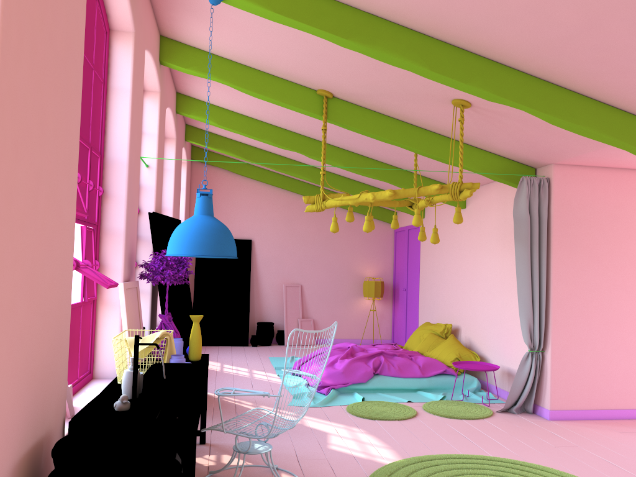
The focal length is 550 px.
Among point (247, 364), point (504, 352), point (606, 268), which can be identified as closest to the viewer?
point (606, 268)

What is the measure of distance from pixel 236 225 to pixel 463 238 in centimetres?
504

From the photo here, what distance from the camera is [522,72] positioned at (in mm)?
4491

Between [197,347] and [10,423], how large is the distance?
8.43ft

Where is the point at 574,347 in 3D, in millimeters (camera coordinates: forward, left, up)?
(6325, -2949, -1179)

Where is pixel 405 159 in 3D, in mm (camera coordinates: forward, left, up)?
(7948, -1259, 1234)

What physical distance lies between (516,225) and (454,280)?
266 centimetres

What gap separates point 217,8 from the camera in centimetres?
498

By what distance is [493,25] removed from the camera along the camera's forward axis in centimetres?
396

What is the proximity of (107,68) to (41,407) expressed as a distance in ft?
9.68

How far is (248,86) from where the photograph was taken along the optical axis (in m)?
6.15

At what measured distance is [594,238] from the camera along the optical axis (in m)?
6.42

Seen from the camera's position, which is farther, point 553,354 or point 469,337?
point 469,337

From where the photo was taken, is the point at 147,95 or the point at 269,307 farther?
the point at 269,307

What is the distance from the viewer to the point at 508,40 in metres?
4.10

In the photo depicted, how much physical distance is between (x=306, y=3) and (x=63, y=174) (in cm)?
242

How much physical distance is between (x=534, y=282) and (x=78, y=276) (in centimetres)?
483

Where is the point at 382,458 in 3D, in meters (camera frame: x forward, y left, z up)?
(4.80, -0.57, -1.86)

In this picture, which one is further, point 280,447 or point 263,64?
point 263,64

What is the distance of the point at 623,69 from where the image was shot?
4.04 metres

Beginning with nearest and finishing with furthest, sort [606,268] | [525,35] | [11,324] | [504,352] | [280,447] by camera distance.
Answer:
[11,324], [525,35], [280,447], [606,268], [504,352]

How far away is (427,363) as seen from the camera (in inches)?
305

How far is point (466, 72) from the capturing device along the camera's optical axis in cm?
441
